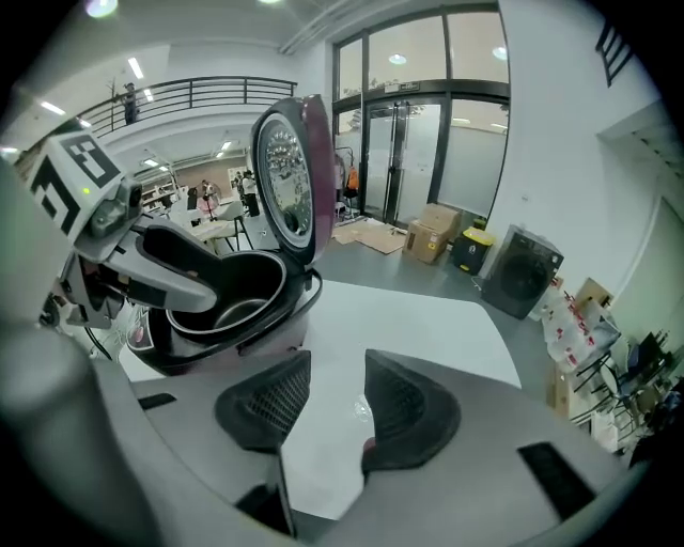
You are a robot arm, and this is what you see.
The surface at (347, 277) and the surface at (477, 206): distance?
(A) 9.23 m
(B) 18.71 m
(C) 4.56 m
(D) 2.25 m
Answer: D
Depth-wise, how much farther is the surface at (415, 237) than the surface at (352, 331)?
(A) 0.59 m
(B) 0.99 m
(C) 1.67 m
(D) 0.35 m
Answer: C
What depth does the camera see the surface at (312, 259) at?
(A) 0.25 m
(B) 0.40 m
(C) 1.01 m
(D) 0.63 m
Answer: A
